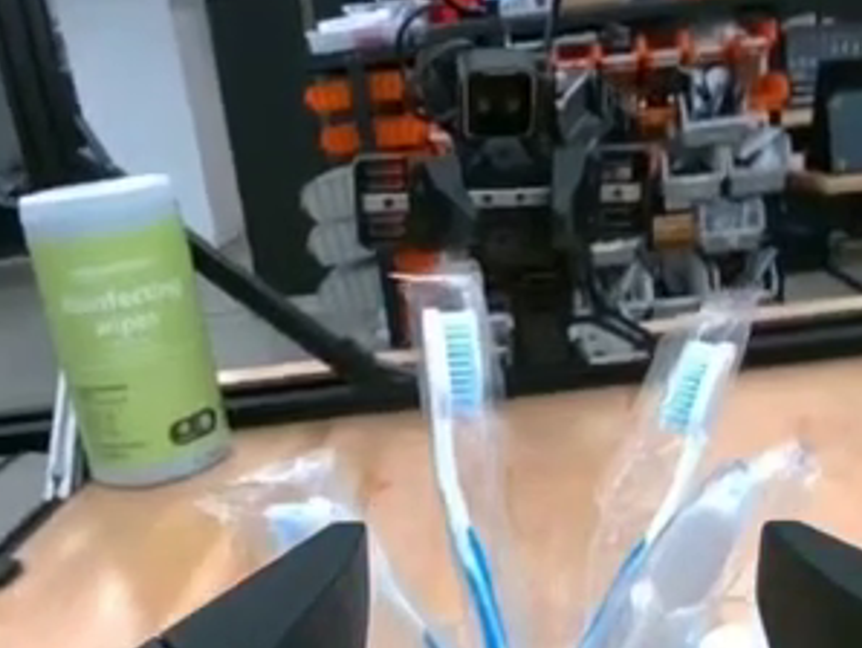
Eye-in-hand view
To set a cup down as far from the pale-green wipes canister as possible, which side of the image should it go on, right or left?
Right

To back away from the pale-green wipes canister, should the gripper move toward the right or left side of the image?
Right

